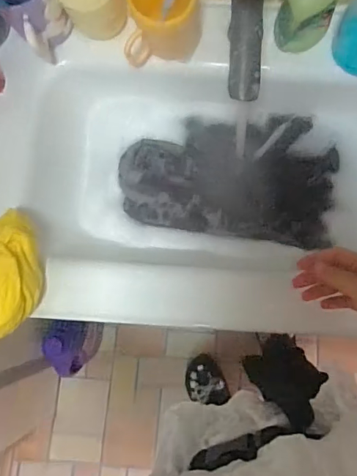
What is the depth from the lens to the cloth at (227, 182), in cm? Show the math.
Edge pixels: (119, 163), (334, 186)
Real size across the line of sight ≈ 34.0 cm
Size in the image = sqrt((334 - 119)^2 + (186 - 163)^2) = 216 px
Focal length ≈ 450 px
Depth = focal length * real size / size in the image = 450 * 34.0 / 216 = 70.8 cm
